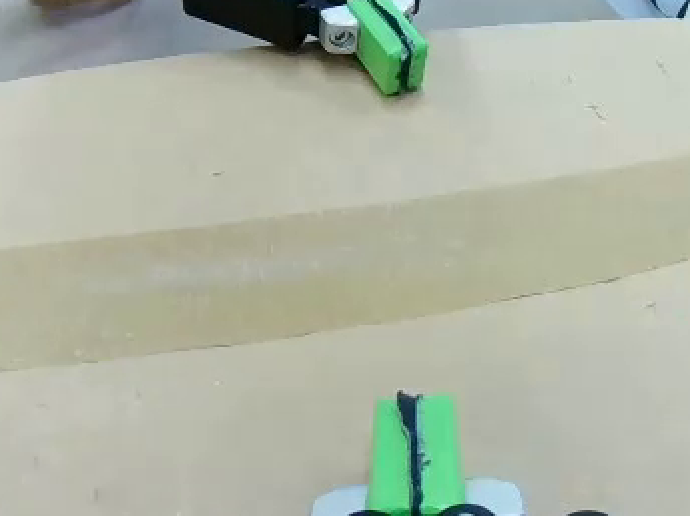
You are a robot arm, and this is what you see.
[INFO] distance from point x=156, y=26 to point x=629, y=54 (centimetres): 38
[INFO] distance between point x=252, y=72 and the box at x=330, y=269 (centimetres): 12
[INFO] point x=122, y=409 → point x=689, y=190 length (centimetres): 19
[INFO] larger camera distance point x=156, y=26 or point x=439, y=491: point x=156, y=26
